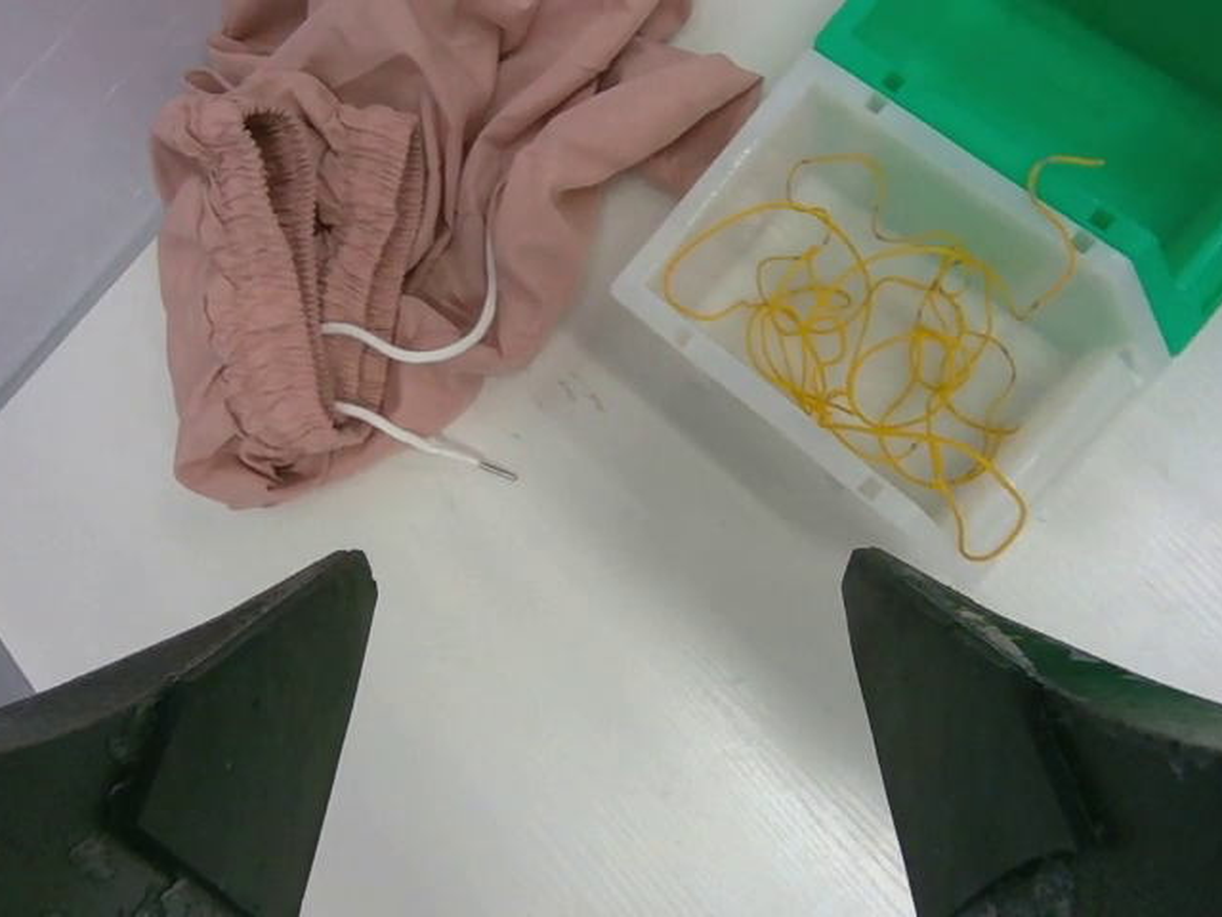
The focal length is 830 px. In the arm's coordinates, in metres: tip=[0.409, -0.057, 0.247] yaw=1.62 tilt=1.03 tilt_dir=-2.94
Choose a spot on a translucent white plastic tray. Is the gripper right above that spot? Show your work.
Translucent white plastic tray: pixel (1089, 348)
Spot straight below the gripper: (742, 564)
Error right in the image ≈ 0.141 m
Error up in the image ≈ 0.082 m
Image right, in the arm's axes = (cos(yaw), sin(yaw)) = (cos(1.62), sin(1.62)) = (-0.049, 0.999)
Image up, in the arm's axes = (-sin(yaw), cos(yaw)) = (-0.999, -0.049)
Move = error right × image right + error up × image up = 0.141 × (-0.049, 0.999) + 0.082 × (-0.999, -0.049) = (-0.089, 0.137) m
Target = tip + move = (0.409, -0.057) + (-0.089, 0.137) = (0.320, 0.080) m
Distance to move = √((-0.089)² + 0.137²) = 0.163 m
Lined up (within 0.02 m)? 0.163 ≥ 0.02, so no
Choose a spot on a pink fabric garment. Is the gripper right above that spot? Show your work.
Pink fabric garment: pixel (386, 125)
Spot straight below the gripper: (742, 564)
Error right in the image ≈ -0.145 m
Error up in the image ≈ 0.195 m
Image right, in the arm's axes = (cos(yaw), sin(yaw)) = (cos(1.62), sin(1.62)) = (-0.049, 0.999)
Image up, in the arm's axes = (-sin(yaw), cos(yaw)) = (-0.999, -0.049)
Move = error right × image right + error up × image up = -0.145 × (-0.049, 0.999) + 0.195 × (-0.999, -0.049) = (-0.188, -0.154) m
Target = tip + move = (0.409, -0.057) + (-0.188, -0.154) = (0.221, -0.211) m
Distance to move = √((-0.188)² + (-0.154)²) = 0.243 m
Lined up (within 0.02 m)? 0.243 ≥ 0.02, so no
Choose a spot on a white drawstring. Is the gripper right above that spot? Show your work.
White drawstring: pixel (337, 329)
Spot straight below the gripper: (742, 564)
Error right in the image ≈ -0.170 m
Error up in the image ≈ 0.105 m
Image right, in the arm's axes = (cos(yaw), sin(yaw)) = (cos(1.62), sin(1.62)) = (-0.049, 0.999)
Image up, in the arm's axes = (-sin(yaw), cos(yaw)) = (-0.999, -0.049)
Move = error right × image right + error up × image up = -0.170 × (-0.049, 0.999) + 0.105 × (-0.999, -0.049) = (-0.097, -0.175) m
Target = tip + move = (0.409, -0.057) + (-0.097, -0.175) = (0.312, -0.232) m
Distance to move = √((-0.097)² + (-0.175)²) = 0.200 m
Lined up (within 0.02 m)? 0.200 ≥ 0.02, so no
